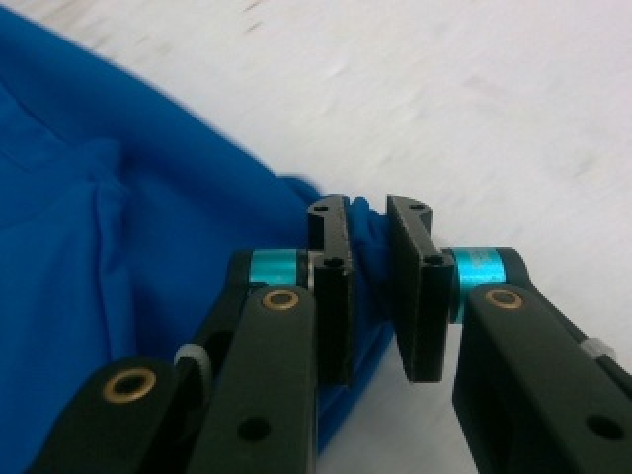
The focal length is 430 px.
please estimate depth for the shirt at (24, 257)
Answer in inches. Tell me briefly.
That's 4.7 inches.
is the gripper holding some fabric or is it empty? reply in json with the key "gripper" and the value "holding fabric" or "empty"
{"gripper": "holding fabric"}
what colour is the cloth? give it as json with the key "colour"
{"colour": "blue"}
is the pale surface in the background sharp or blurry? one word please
blurry
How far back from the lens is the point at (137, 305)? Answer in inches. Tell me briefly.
It's 4.6 inches away.
